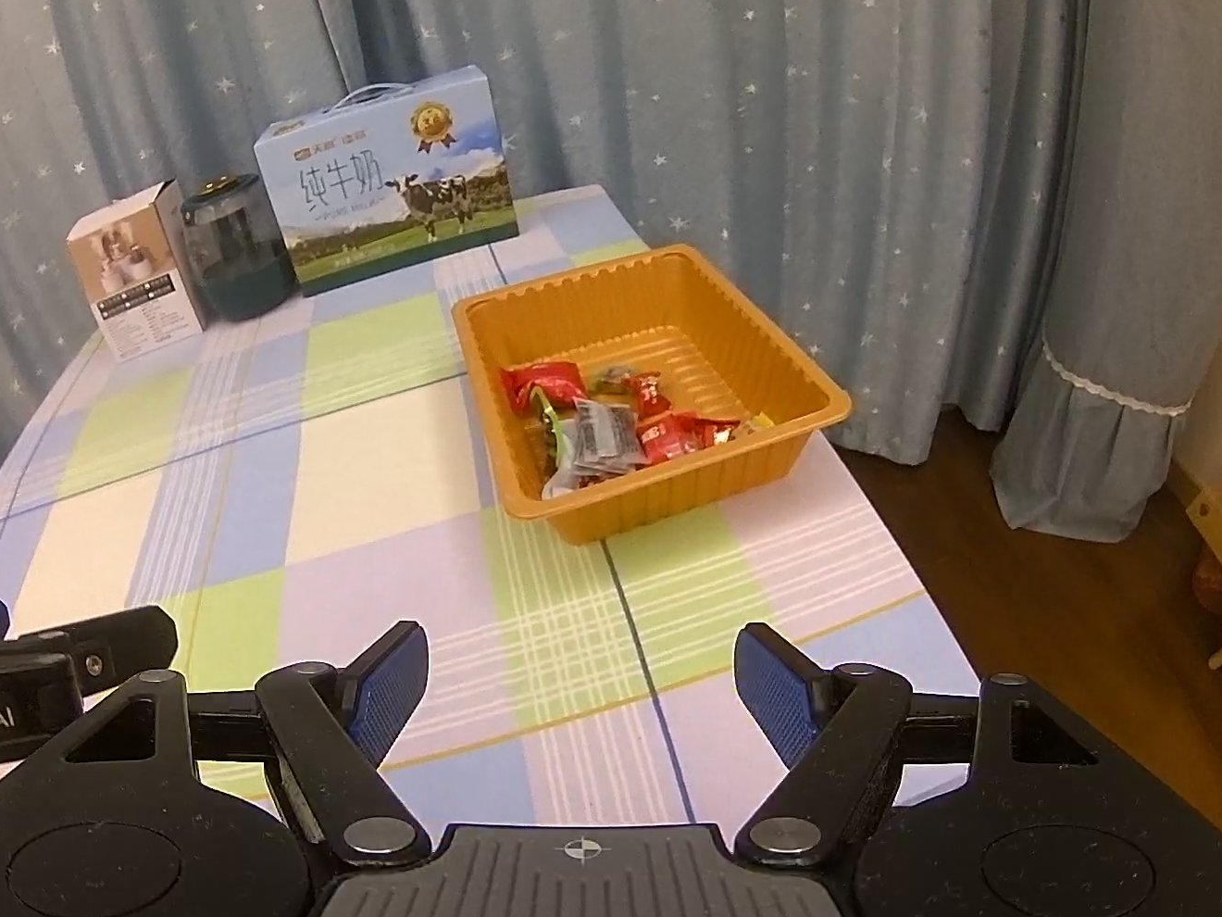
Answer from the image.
how wide would u say the tray is
Roughly is fine. Tell me briefly. Edge to edge, the tray spans 0.22 m.
What distance is the blue milk carton box seen at <390, 177> from the camera at? Roughly is fine. Use a full sentence. The distance from the camera to the blue milk carton box seen at <390, 177> is 0.72 m.
Tell me how far into the scene the tray sits, measured from the camera. Roughly is fine. Tell me briefly. The tray appears at a camera distance of 0.60 m.
